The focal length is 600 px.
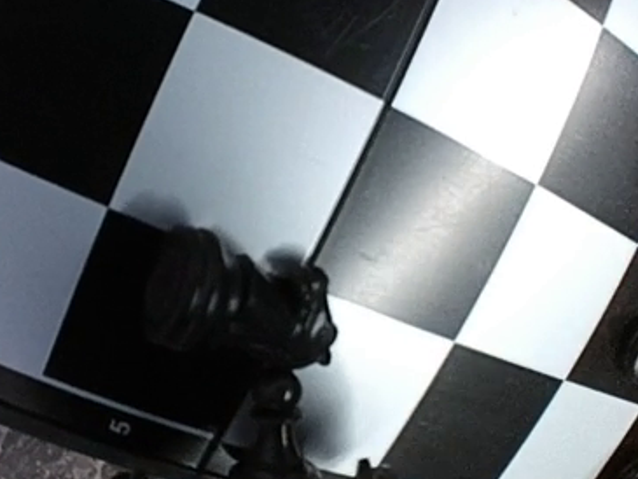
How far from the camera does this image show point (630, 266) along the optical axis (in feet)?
0.375

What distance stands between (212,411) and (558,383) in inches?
2.80

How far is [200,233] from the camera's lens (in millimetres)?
79

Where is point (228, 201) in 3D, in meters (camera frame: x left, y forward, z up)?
(0.014, 0.089, 0.006)

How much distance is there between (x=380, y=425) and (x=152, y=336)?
0.164 ft

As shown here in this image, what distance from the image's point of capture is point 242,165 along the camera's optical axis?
0.289 ft

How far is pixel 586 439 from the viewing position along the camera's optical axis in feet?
0.418

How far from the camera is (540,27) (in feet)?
0.307

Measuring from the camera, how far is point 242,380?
99 millimetres

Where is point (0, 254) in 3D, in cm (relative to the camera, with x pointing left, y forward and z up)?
(4.8, 8.3, -0.3)

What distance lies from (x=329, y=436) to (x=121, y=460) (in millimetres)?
38

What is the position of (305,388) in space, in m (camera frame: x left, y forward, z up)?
(0.002, 0.103, -0.026)

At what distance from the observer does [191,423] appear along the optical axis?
100 mm

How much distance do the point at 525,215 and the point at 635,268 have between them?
0.034m

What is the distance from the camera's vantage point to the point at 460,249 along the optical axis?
10.2 centimetres

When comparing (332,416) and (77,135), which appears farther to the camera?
(332,416)

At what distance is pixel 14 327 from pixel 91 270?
17mm

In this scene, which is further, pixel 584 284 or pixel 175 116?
pixel 584 284

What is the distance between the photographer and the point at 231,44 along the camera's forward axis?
82 millimetres

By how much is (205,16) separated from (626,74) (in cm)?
7.8

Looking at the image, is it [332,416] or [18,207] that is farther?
[332,416]
